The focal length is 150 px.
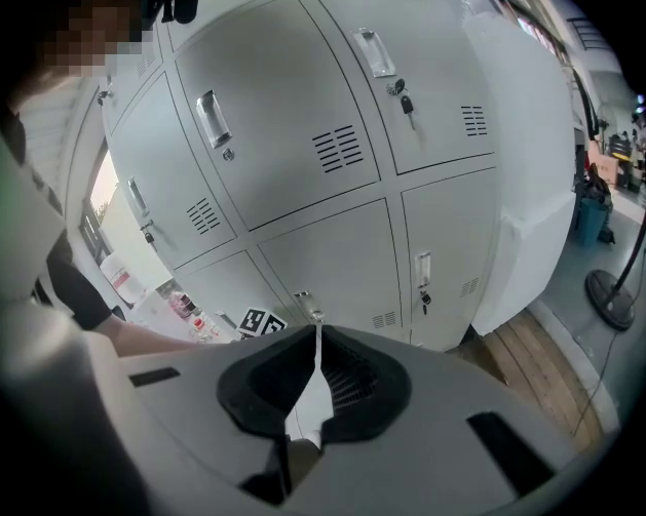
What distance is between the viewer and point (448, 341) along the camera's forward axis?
556 millimetres

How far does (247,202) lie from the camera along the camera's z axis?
25.9cm

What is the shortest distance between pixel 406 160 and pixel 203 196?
0.380 meters

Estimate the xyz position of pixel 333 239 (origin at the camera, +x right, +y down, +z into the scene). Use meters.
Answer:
(0.020, -0.036, 0.298)

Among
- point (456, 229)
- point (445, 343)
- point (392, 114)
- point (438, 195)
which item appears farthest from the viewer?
point (445, 343)

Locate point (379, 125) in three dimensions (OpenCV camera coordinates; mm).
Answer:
(91, -210, 193)

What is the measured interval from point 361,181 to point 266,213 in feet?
0.583

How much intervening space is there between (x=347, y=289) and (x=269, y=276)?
185mm

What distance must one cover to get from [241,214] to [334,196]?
17.6 cm

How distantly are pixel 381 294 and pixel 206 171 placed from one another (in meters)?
0.467

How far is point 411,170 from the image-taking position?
0.229 m

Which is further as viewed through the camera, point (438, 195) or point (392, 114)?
point (438, 195)

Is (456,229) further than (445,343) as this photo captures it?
No

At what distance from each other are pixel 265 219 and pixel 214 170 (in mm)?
134

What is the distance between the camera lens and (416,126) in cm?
18.8

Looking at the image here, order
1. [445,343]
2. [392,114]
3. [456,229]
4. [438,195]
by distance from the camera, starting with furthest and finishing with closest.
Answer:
[445,343] > [456,229] > [438,195] > [392,114]

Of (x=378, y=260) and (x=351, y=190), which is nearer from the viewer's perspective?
(x=351, y=190)

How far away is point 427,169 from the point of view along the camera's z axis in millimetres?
225

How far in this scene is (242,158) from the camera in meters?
0.218

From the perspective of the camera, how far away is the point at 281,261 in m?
0.322

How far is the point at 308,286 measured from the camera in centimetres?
35.8

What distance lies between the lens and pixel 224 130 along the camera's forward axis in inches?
7.47

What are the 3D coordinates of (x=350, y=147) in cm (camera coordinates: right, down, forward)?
(4.4, -17.6, 21.4)
